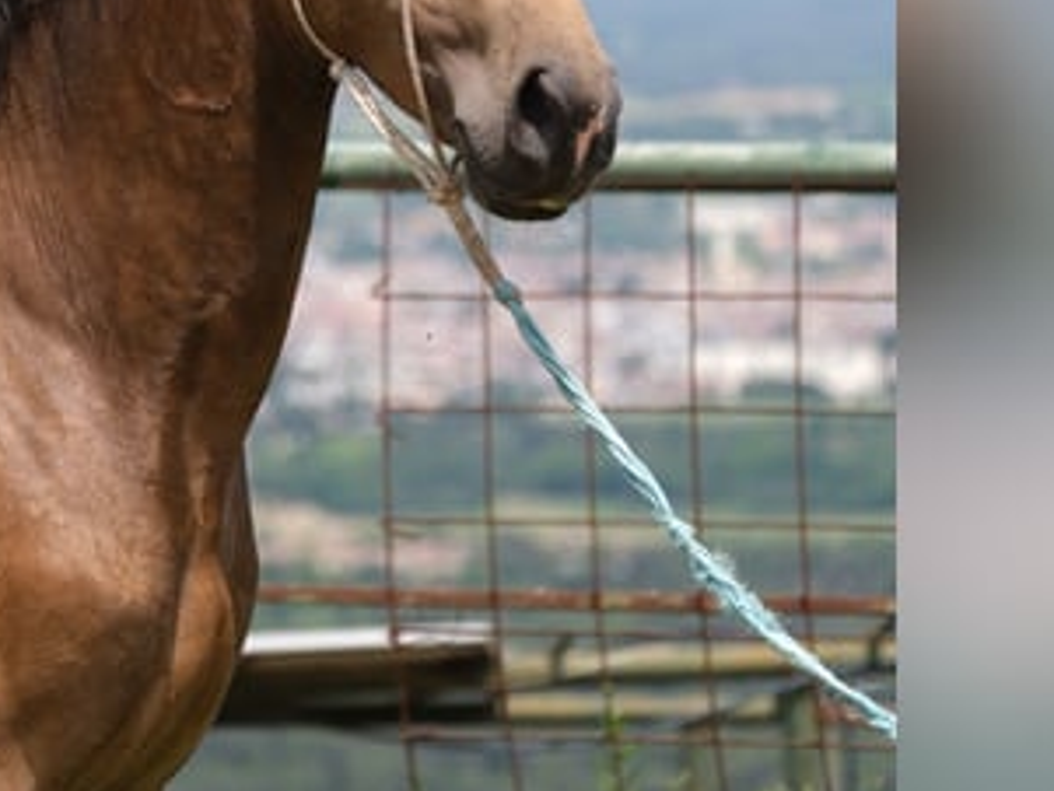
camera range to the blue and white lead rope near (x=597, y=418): 4.3 m.
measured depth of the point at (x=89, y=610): 4.5 m.
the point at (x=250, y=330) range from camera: 4.6 m.
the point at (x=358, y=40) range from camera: 4.5 m.
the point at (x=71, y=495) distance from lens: 4.5 m.
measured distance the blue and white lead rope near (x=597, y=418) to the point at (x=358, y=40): 0.5 m.
